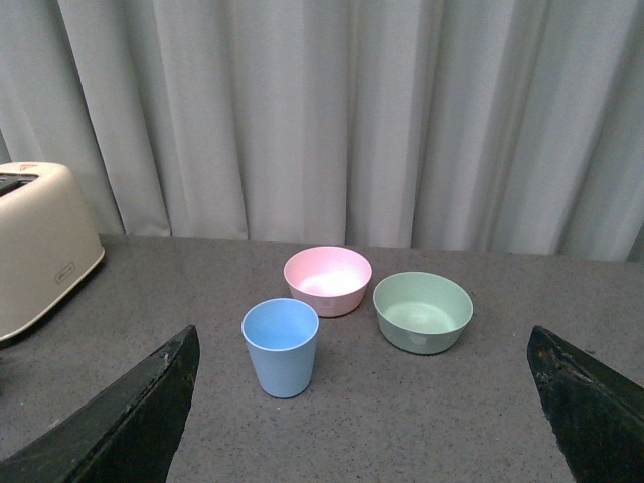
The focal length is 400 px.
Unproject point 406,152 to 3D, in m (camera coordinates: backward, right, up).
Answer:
(-0.607, 0.126, 0.142)

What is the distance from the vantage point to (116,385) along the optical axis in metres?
0.08

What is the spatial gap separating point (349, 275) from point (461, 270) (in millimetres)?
186

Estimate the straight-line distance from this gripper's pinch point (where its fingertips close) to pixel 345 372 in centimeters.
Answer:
37.3

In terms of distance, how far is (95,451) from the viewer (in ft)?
0.20

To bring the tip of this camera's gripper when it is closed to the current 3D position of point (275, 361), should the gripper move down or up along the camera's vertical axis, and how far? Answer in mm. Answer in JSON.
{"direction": "down", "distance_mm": 88}

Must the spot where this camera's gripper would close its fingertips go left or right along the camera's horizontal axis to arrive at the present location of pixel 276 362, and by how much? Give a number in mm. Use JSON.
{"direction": "left", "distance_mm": 52}

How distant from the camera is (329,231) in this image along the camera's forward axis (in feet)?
2.28

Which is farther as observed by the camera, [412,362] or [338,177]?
[338,177]

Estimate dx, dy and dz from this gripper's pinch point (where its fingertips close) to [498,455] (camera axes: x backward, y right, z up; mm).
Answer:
(-268, 155, -172)

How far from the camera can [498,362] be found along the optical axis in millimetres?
466

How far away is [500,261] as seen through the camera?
65.9 centimetres

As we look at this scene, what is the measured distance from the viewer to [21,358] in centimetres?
47.6

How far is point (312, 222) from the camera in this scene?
680 millimetres

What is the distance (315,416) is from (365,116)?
42.8 centimetres

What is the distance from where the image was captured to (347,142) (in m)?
0.63

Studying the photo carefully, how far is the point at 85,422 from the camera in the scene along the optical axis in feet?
0.22

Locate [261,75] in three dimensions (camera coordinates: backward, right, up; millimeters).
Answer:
(-568, -87, 242)

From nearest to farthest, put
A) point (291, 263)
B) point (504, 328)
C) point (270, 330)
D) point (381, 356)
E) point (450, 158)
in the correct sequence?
point (270, 330), point (381, 356), point (504, 328), point (291, 263), point (450, 158)

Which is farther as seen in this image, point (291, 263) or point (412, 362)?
point (291, 263)

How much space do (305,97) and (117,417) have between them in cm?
55.2

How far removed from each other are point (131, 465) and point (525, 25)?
64.5cm

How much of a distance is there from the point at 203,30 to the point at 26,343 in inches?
18.19

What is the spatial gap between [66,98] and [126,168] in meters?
0.13

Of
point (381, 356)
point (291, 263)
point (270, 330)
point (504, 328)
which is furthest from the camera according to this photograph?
point (291, 263)

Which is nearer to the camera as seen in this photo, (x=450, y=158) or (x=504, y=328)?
(x=504, y=328)

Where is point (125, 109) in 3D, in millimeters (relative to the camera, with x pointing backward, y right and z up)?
(-589, -293, 203)
